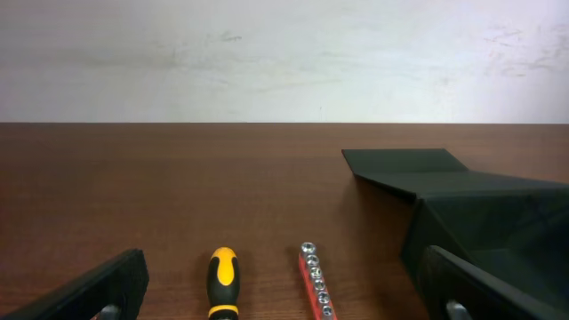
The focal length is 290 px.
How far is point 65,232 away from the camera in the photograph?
0.326 metres

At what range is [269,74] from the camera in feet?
1.867

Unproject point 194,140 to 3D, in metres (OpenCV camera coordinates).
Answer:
(-0.169, -0.037, 0.535)

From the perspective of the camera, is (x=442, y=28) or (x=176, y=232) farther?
(x=442, y=28)

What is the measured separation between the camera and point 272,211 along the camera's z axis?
0.376 metres

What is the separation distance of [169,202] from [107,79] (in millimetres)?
320

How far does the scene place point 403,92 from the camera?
2.028 feet

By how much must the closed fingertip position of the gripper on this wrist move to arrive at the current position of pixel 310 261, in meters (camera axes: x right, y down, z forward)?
(0.025, 0.064, 0.185)

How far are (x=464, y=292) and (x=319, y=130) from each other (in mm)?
538

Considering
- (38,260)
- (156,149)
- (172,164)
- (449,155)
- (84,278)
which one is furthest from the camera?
(449,155)

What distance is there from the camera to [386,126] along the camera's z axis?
0.638 meters

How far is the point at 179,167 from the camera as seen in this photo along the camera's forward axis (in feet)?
1.491

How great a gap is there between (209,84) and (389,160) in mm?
370

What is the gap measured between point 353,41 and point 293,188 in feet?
1.060

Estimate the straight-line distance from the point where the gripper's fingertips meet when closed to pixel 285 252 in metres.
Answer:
0.232

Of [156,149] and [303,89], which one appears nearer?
[156,149]

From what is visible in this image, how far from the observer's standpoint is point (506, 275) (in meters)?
0.301

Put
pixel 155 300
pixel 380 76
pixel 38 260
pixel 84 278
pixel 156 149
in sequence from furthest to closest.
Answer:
pixel 380 76 → pixel 156 149 → pixel 38 260 → pixel 155 300 → pixel 84 278

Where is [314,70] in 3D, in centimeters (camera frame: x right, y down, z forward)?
(5.7, -18.0, 57.5)

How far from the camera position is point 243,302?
0.864ft

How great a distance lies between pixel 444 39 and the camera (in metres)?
0.570

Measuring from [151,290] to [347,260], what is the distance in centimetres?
19.8

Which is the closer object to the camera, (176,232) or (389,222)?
(176,232)

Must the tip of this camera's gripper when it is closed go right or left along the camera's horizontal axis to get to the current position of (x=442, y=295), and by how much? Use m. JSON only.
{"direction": "right", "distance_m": 0.047}

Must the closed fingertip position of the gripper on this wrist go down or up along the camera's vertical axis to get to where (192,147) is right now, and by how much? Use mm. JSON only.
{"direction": "up", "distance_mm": 58}

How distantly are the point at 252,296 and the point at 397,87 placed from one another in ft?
1.702

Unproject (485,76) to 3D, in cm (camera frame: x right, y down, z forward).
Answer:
(43.2, -18.3, 61.7)
